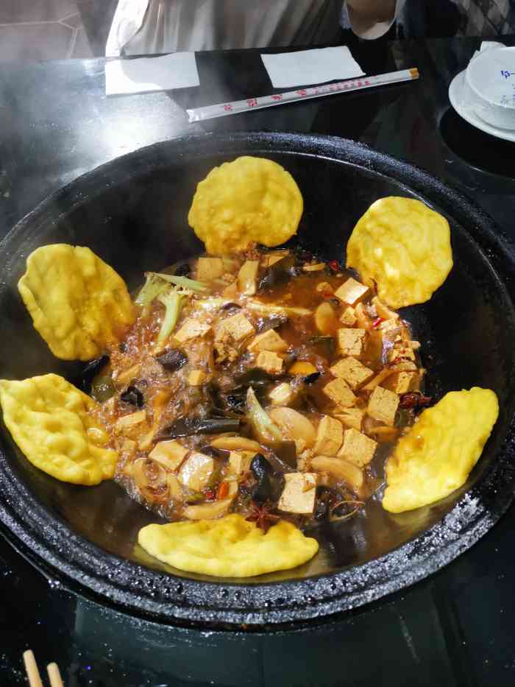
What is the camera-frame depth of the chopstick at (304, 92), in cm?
56.1
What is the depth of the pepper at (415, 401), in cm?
43.7
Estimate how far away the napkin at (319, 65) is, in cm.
60.4
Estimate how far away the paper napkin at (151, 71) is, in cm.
60.0
